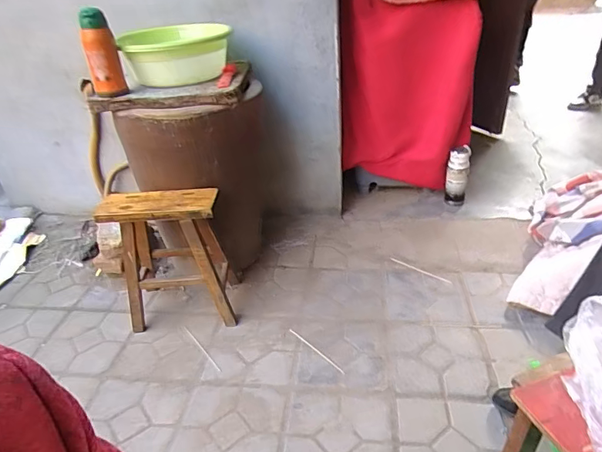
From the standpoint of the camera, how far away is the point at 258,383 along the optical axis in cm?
107.4

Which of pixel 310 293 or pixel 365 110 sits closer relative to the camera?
pixel 310 293

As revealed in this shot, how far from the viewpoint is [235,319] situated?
4.125ft

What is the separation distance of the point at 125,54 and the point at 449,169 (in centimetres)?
117.2

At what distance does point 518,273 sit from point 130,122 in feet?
4.09

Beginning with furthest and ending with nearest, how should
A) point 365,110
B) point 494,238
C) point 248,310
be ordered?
point 365,110, point 494,238, point 248,310

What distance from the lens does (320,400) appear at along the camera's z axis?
1.02m

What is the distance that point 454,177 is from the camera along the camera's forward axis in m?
1.63

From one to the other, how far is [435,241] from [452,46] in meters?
0.67

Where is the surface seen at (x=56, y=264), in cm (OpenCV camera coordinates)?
(-89.5, 14.2, 154.1)

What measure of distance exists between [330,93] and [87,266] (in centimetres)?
105.5

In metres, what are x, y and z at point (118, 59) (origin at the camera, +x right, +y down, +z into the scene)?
(-0.487, -0.444, 1.145)

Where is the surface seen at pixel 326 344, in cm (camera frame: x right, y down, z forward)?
(7.0, 33.1, 116.3)

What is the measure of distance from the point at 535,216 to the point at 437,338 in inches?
26.36

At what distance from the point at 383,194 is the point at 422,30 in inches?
25.20

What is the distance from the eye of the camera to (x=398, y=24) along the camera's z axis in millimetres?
1415

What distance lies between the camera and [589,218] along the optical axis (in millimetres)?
1226

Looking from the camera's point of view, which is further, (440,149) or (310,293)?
(440,149)

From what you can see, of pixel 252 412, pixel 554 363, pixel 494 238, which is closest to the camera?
pixel 554 363

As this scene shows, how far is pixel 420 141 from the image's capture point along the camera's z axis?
161.8 centimetres

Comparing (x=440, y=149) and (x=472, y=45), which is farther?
(x=440, y=149)

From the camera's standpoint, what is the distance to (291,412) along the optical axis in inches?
39.00

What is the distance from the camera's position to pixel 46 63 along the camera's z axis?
1.49 metres
